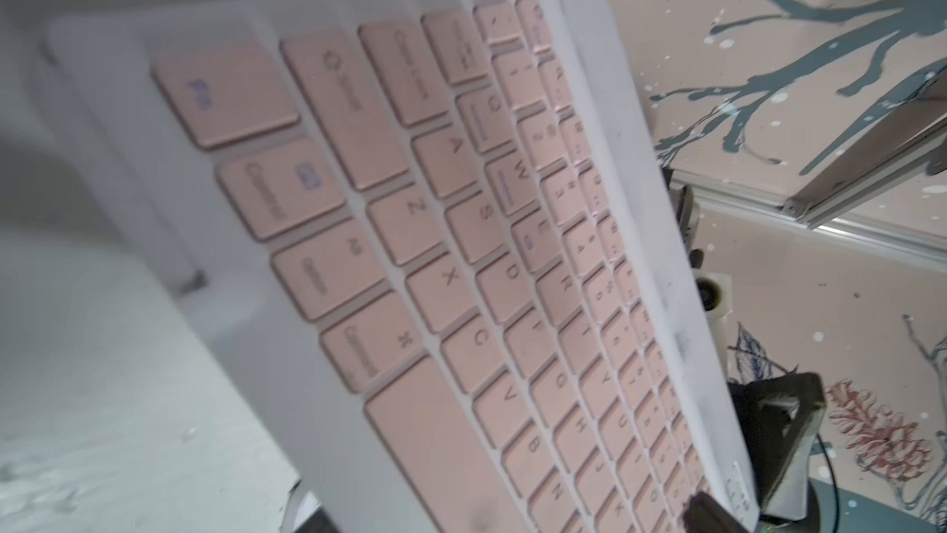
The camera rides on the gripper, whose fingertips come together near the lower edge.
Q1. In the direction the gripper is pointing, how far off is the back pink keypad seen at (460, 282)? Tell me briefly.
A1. Still 0.017 m.

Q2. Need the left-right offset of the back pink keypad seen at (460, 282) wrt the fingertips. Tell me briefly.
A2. For the back pink keypad seen at (460, 282): 0.013 m left.

